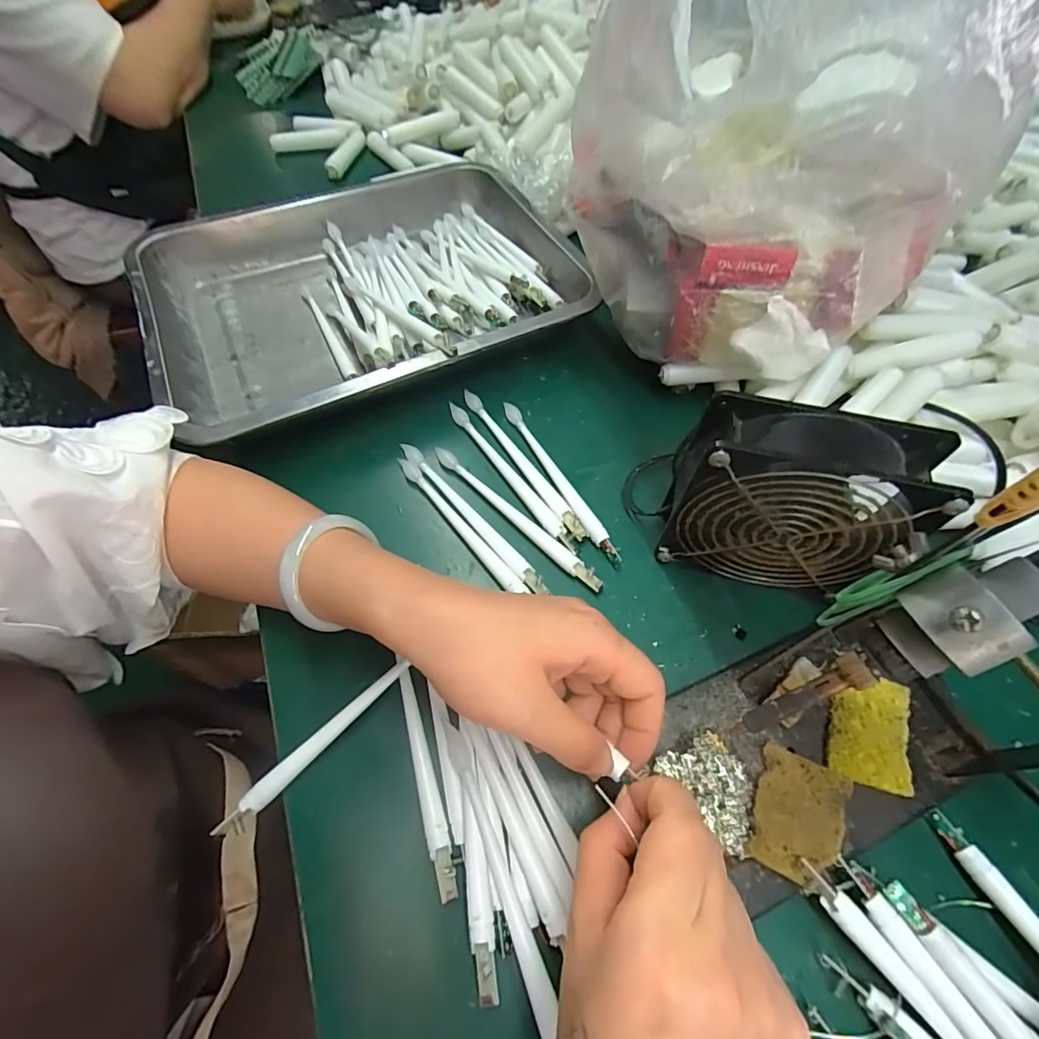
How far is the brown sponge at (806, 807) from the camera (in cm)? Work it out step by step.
Opposite edges: (810, 759), (788, 879)
Real size: about 6.0 cm
Size in the image = sqrt((810 - 788)^2 + (879 - 759)^2) = 122 px
Focal length: about 500 px
Distance = focal length * real size / size in the image = 500 * 6.0 / 122 = 24.6 cm
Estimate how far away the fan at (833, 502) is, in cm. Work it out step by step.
Opposite edges: (676, 450), (972, 502)
Real size: about 17.1 cm
Size in the image = sqrt((972 - 676)^2 + (502 - 450)^2) = 301 px
Distance = focal length * real size / size in the image = 500 * 17.1 / 301 = 28.4 cm
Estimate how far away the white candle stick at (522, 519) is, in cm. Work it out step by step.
Opposite edges: (436, 448), (602, 590)
Real size: about 15.1 cm
Size in the image = sqrt((602 - 436)^2 + (590 - 448)^2) = 218 px
Distance = focal length * real size / size in the image = 500 * 15.1 / 218 = 34.6 cm
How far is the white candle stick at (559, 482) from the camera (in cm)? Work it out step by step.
Opposite edges: (506, 402), (619, 564)
Real size: about 14.4 cm
Size in the image = sqrt((619 - 506)^2 + (564 - 402)^2) = 198 px
Distance = focal length * real size / size in the image = 500 * 14.4 / 198 = 36.4 cm
